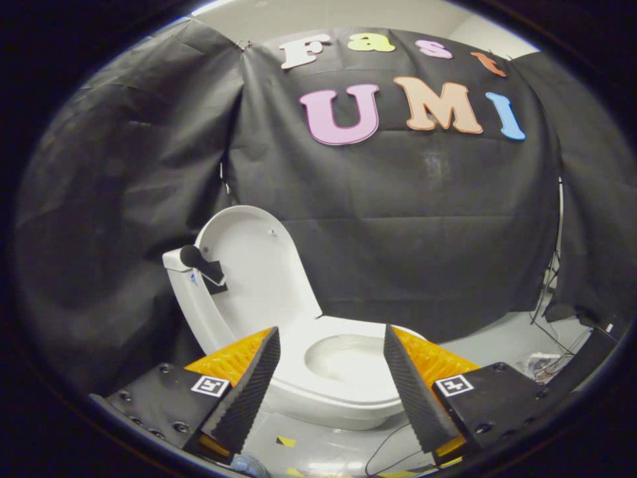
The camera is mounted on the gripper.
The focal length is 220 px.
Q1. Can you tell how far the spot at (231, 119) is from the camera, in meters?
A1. 0.764

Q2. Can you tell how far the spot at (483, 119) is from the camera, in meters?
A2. 0.534

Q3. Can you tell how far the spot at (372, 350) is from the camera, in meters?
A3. 0.460

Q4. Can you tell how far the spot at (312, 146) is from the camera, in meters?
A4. 0.747

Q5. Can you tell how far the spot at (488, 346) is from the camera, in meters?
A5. 0.640

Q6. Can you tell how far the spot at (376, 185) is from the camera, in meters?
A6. 0.716

